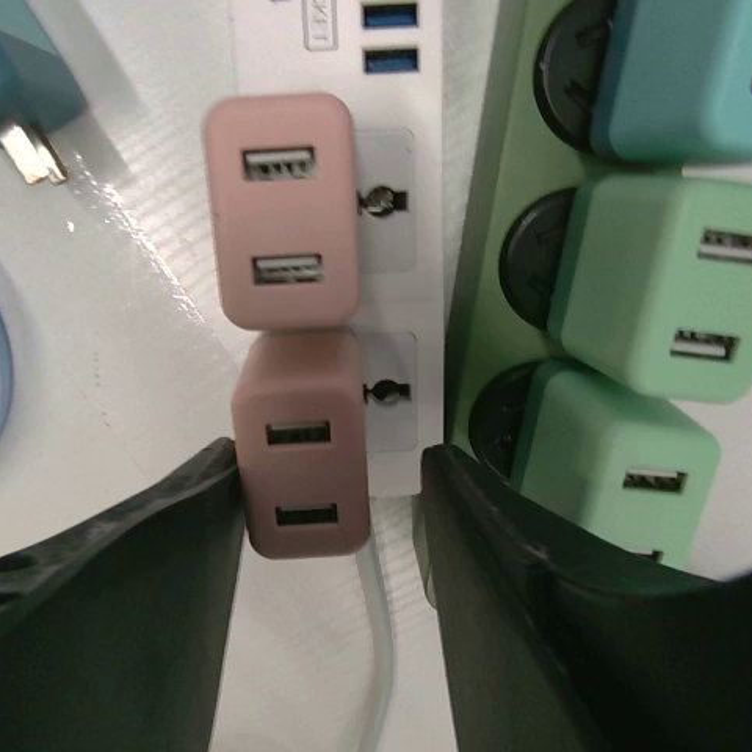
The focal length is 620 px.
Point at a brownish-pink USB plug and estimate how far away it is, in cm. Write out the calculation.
Position in the image: (281, 152)
Edges: (277, 95), (291, 328)
Size in the image = sqrt((291 - 277)**2 + (328 - 95)**2) = 233 px
True size ~ 3.9 cm
Depth = focal length * true size / size in the image = 620 * 3.9 / 233 = 10.4 cm
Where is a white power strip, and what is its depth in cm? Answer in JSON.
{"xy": [295, 46], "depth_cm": 13.8}
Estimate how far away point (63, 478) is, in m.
0.207
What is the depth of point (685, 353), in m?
0.112
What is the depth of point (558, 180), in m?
0.148
